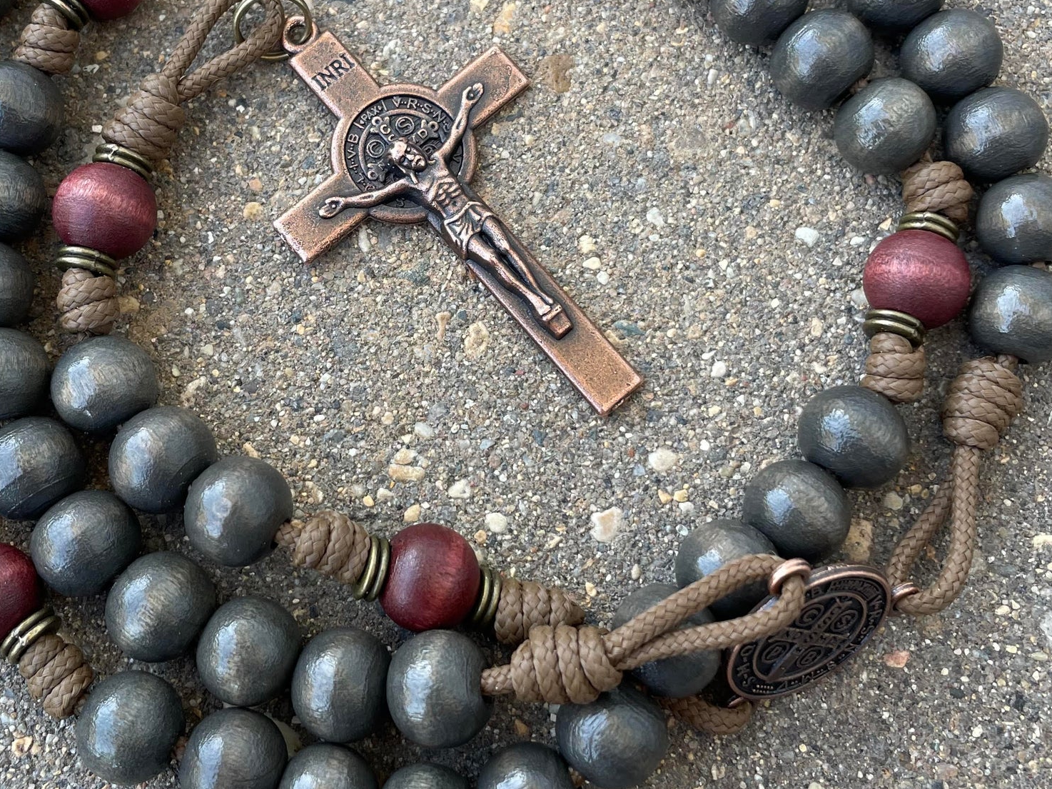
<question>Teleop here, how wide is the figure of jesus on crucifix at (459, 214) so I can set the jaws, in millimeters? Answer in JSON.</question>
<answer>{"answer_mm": 15}</answer>
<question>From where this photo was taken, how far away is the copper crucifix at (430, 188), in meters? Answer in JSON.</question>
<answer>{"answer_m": 0.183}</answer>
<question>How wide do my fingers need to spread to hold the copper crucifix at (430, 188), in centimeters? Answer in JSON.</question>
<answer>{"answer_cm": 2.9}</answer>
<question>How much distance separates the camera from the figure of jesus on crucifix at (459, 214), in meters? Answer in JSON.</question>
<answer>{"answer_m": 0.182}</answer>
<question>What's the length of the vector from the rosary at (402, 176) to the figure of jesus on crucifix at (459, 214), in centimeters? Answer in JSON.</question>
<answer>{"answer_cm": 0.7}</answer>
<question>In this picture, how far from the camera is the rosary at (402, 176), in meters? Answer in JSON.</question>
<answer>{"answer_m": 0.184}</answer>
